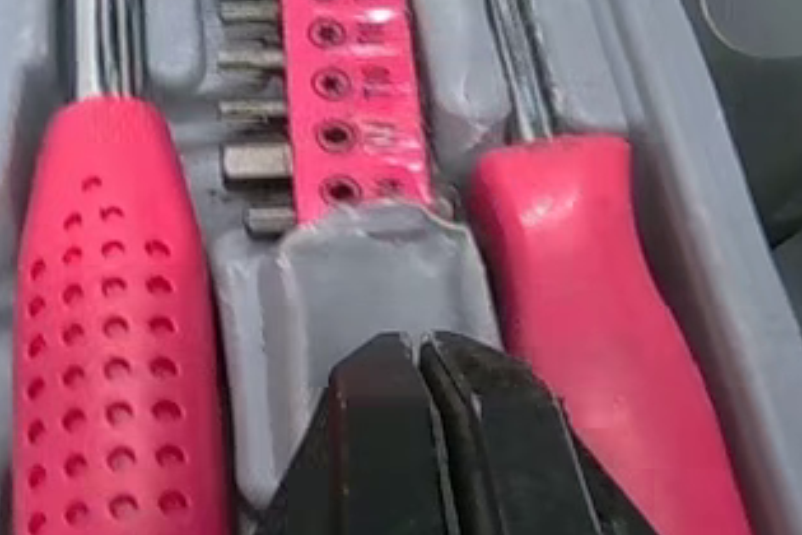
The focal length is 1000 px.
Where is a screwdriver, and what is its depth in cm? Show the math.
Position in the image: (591, 327)
Opposite edges: (504, 327), (652, 280)
Size in the image = sqrt((652 - 504)**2 + (327 - 280)**2) = 155 px
Actual size ~ 1.7 cm
Depth = focal length * actual size / size in the image = 1000 * 1.7 / 155 = 11.0 cm
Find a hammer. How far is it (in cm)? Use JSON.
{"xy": [120, 508], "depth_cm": 9.5}
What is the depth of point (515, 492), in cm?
6.7
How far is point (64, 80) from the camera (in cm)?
12.6
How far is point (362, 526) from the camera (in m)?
0.07
